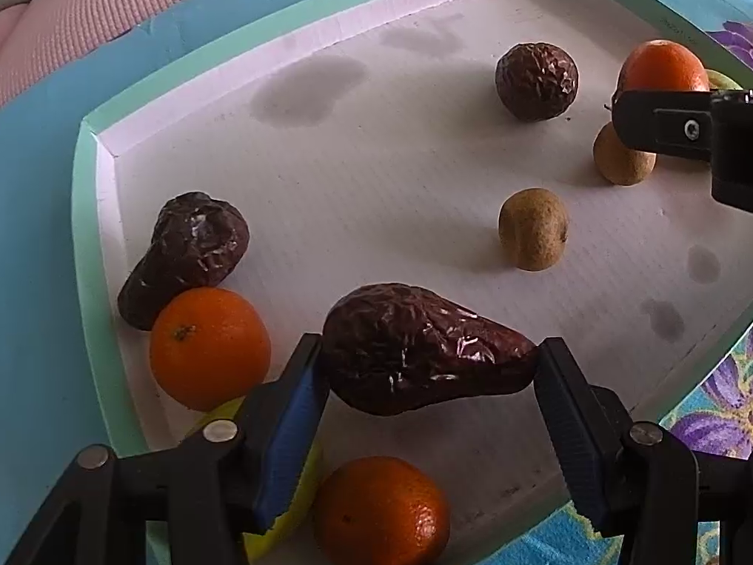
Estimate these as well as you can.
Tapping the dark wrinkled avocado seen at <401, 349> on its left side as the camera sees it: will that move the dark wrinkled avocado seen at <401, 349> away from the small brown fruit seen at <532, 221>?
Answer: No.
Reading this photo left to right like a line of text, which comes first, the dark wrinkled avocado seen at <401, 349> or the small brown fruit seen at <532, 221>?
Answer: The dark wrinkled avocado.
